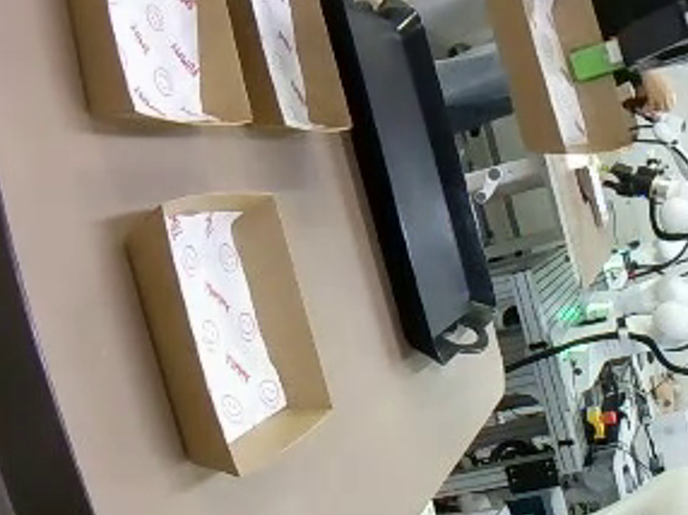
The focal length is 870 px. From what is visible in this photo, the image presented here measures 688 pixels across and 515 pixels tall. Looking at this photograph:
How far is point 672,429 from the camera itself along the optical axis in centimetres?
282.0

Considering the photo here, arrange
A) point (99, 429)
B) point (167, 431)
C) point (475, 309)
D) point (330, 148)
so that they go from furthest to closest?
point (475, 309)
point (330, 148)
point (167, 431)
point (99, 429)

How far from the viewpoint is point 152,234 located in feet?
1.450

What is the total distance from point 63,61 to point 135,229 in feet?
0.312

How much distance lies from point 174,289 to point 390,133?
483mm

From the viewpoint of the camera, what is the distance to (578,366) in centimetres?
267.9

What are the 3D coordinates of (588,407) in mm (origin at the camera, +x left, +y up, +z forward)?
(-799, -492, 2754)

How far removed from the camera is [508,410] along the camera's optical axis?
264.5 centimetres

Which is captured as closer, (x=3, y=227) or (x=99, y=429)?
(x=3, y=227)

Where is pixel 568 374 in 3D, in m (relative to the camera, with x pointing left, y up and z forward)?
(-0.682, -0.353, 2.575)

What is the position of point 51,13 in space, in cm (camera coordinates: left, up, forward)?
(15.4, 12.7, 42.6)

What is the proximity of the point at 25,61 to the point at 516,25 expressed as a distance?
0.324m

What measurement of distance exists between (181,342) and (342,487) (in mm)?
215

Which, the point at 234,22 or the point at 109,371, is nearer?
the point at 109,371

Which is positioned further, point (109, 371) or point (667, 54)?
point (667, 54)

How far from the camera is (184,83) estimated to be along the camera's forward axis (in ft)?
1.731

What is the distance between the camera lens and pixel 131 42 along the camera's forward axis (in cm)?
48.3

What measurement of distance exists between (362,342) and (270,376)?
0.160 meters

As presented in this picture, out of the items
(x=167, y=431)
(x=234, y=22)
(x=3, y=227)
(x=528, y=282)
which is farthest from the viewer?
(x=528, y=282)

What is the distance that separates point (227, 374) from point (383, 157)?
0.345 meters

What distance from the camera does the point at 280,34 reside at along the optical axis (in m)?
0.686

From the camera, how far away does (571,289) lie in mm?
2810

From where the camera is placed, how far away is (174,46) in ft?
1.723
